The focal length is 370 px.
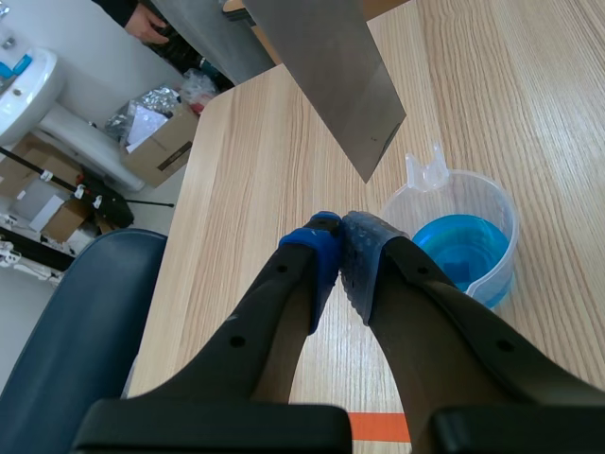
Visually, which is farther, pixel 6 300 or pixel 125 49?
pixel 125 49

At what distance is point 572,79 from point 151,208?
6.630 feet

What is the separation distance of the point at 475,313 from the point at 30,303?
6.309 feet

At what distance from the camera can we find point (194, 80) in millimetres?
2054

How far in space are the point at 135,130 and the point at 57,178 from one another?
22.80 inches

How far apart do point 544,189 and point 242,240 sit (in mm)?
327

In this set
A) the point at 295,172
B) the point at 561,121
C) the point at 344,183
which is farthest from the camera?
the point at 295,172

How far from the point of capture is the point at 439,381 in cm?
7.5

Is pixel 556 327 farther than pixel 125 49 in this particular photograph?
No

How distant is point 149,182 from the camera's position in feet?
7.03

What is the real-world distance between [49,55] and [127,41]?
0.43 metres

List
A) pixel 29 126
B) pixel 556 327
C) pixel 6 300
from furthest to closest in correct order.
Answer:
pixel 29 126
pixel 6 300
pixel 556 327

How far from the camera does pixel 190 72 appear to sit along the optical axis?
211.3 centimetres

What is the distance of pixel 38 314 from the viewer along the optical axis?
1544 mm

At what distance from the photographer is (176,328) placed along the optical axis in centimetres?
45.8

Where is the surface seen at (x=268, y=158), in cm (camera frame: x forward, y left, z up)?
(52.1, 5.1, 10.5)

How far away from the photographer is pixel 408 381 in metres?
0.09

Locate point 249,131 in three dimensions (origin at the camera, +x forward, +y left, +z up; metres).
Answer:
(0.577, 0.088, 0.158)

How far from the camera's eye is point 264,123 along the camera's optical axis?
1.858ft

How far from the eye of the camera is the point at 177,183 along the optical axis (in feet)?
6.81

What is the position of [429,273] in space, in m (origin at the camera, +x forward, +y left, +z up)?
(0.088, -0.029, -0.009)

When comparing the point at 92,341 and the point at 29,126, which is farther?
the point at 29,126

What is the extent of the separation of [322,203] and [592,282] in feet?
0.85
